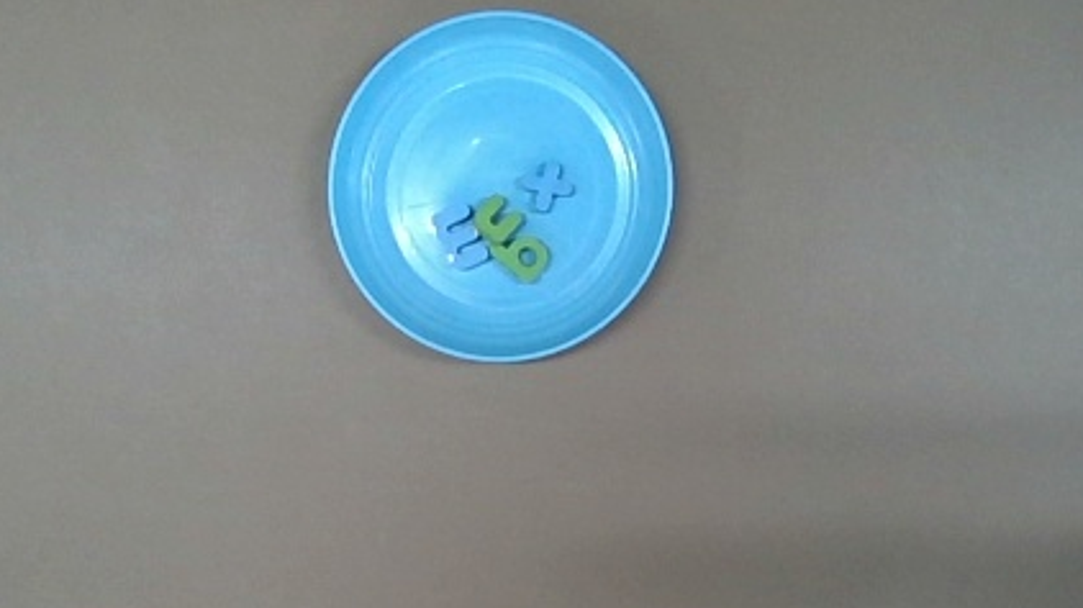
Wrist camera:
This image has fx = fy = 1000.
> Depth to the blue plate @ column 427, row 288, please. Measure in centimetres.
Approximately 59.8 cm
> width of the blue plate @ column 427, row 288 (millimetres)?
Approximately 201 mm
